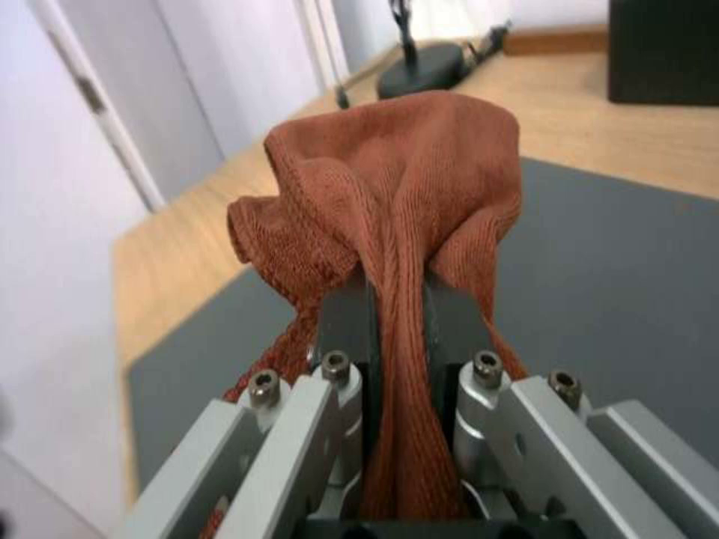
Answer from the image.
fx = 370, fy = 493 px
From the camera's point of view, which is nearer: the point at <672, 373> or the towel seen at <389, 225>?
The towel seen at <389, 225>
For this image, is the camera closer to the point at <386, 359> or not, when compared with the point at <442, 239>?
Yep
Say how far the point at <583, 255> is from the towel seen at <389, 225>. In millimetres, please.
About 193 millimetres
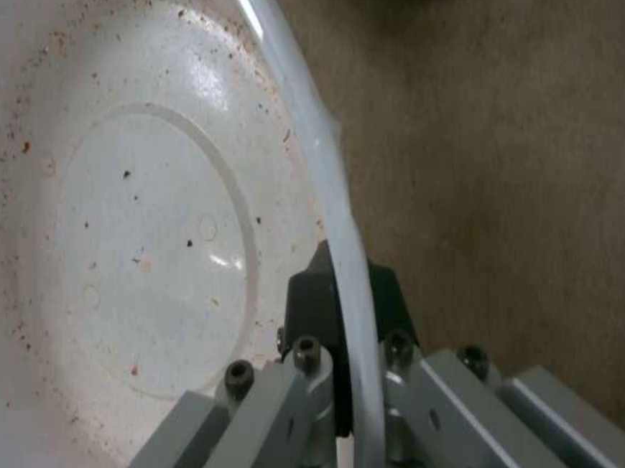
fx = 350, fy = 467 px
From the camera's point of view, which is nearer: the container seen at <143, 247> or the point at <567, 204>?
The container seen at <143, 247>
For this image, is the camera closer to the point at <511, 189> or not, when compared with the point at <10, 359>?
Nope
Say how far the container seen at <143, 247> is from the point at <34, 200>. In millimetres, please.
About 64 millimetres
